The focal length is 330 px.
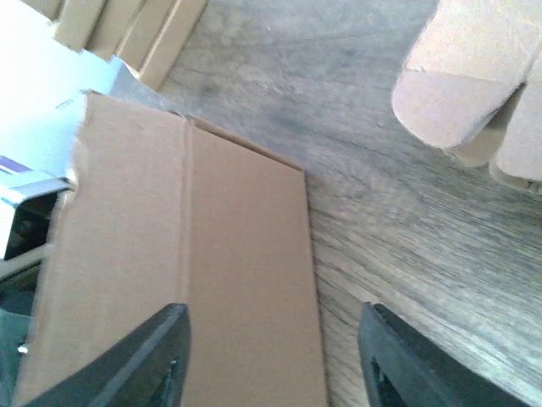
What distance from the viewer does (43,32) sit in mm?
569

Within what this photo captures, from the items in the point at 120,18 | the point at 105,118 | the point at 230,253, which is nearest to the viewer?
the point at 105,118

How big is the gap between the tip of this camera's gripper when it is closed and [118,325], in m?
0.063

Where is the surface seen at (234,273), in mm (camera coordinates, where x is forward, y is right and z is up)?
(168, -18, -36)

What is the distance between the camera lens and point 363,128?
21.1 centimetres

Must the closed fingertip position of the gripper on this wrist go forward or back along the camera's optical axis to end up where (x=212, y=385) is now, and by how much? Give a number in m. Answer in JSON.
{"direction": "forward", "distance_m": 0.044}

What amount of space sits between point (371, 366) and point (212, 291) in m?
0.089

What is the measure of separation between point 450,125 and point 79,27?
396 mm

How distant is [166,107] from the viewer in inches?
16.57

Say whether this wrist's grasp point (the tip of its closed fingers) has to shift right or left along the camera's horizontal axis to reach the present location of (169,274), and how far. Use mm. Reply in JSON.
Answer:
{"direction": "left", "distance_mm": 45}

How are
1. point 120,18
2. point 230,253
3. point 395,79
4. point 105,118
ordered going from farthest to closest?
point 120,18, point 395,79, point 230,253, point 105,118

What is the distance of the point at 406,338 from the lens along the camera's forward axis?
0.225ft

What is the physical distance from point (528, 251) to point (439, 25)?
0.418 ft

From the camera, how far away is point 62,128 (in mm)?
632

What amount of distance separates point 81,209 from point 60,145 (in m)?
0.622

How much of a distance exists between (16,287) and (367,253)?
202 mm

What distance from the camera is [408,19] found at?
209 mm

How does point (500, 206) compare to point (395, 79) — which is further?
point (395, 79)

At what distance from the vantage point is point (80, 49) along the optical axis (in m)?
0.375

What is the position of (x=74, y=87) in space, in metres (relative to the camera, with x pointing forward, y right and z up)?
(0.622, -0.371, 0.220)

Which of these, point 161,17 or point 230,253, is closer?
point 230,253

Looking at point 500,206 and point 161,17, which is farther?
point 161,17

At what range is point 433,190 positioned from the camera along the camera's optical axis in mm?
172

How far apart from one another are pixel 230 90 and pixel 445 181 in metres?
0.229

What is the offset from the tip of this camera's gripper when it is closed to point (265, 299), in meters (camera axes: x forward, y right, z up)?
(0.080, -0.004, -0.017)

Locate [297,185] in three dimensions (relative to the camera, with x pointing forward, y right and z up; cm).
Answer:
(22.4, 1.9, 1.2)

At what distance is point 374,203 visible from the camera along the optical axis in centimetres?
19.3
